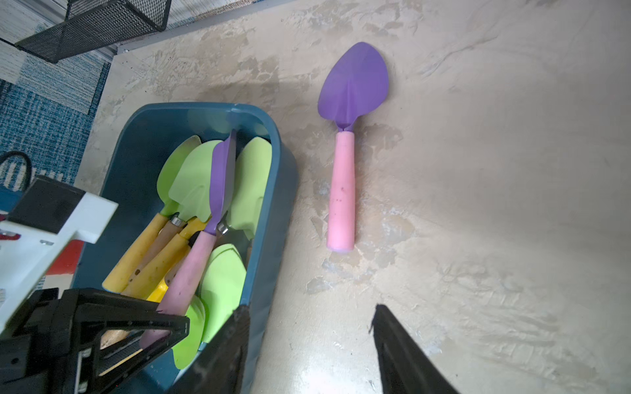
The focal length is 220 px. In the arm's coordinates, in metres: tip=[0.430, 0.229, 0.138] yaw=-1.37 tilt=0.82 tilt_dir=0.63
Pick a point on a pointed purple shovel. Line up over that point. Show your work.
Pointed purple shovel: at (353, 92)
Spot straight below the gripper: (366, 289)
Gap right in the picture ≈ 0.004 m
Gap up in the picture ≈ 0.169 m
Picture right, in the arm's axes = (cos(yaw), sin(yaw)) = (cos(-1.37), sin(-1.37)) = (0.199, -0.980)
Picture up, in the arm's axes = (-sin(yaw), cos(yaw)) = (0.980, 0.199)
Move = gap right × picture right + gap up × picture up = 0.004 × (0.199, -0.980) + 0.169 × (0.980, 0.199) = (0.166, 0.030) m
Target = tip + move = (0.430, 0.229) + (0.166, 0.030) = (0.596, 0.259) m
Length of the move = √(0.166² + 0.030²) = 0.169 m
Lined up to begin with (within 0.02 m)? 0.169 ≥ 0.02, so no
